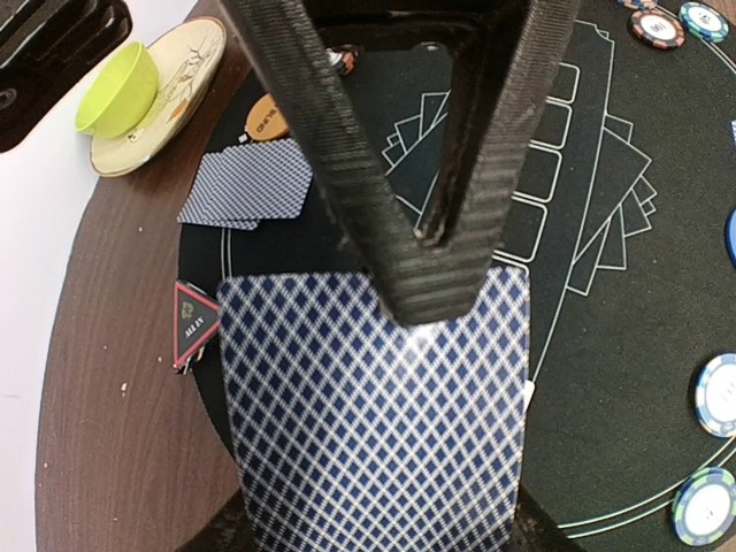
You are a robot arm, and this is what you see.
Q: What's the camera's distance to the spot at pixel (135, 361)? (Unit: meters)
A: 0.268 m
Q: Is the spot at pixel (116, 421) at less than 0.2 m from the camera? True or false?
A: false
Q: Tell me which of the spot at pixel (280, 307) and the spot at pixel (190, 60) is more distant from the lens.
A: the spot at pixel (190, 60)
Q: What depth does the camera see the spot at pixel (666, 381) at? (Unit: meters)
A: 0.151 m
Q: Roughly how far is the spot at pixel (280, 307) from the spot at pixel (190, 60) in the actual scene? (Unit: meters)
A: 0.398 m
